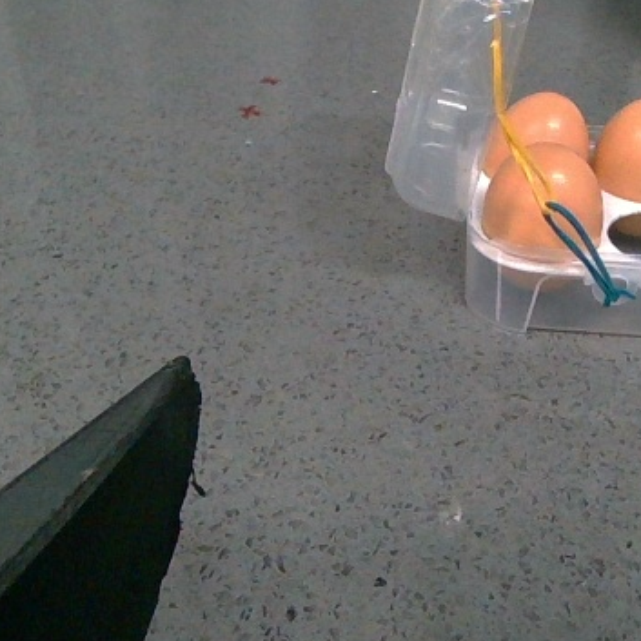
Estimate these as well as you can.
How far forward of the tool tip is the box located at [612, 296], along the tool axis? 4.3 in.
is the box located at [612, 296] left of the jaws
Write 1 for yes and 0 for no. 0
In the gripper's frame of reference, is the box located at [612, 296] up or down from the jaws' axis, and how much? 2.5 in down.
